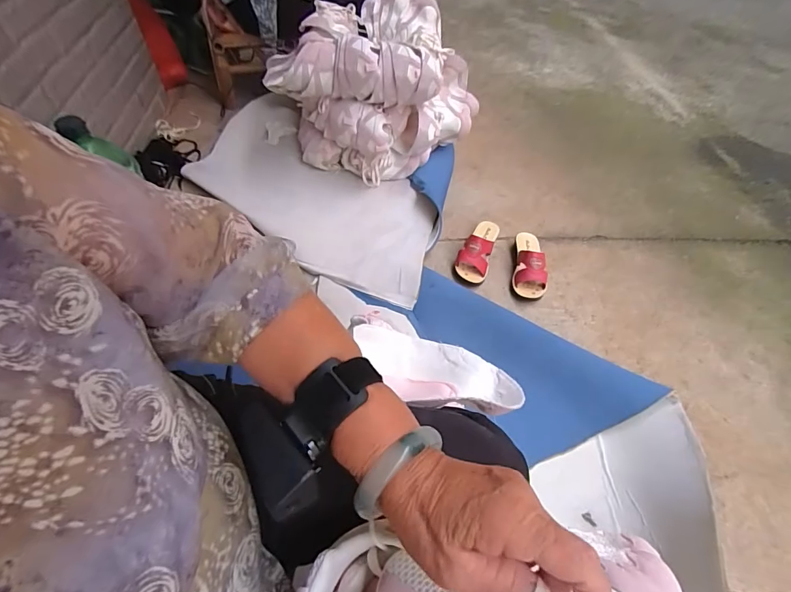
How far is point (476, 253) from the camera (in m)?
1.06
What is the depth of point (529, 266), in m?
1.04
